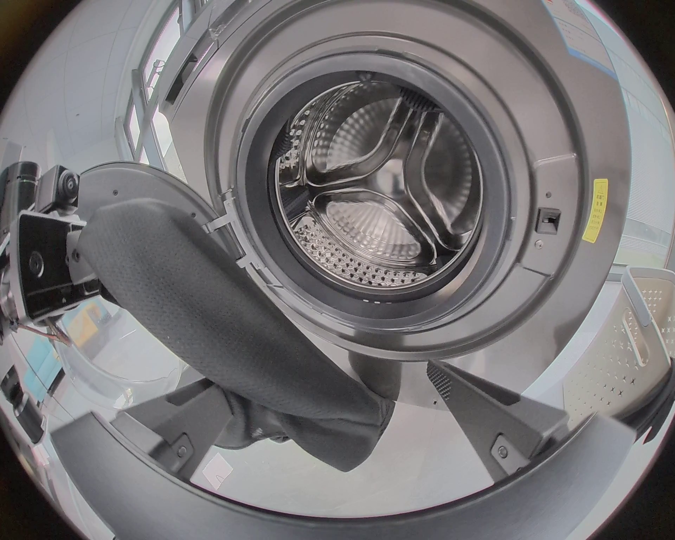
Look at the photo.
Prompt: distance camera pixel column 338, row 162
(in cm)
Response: 42.9

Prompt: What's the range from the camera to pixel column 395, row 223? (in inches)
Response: 17.6

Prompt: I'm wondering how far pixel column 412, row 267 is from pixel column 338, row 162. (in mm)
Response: 344

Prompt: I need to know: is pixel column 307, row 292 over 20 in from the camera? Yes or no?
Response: No.

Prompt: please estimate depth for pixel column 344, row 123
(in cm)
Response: 37.6

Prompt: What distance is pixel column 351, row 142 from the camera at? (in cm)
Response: 38.8

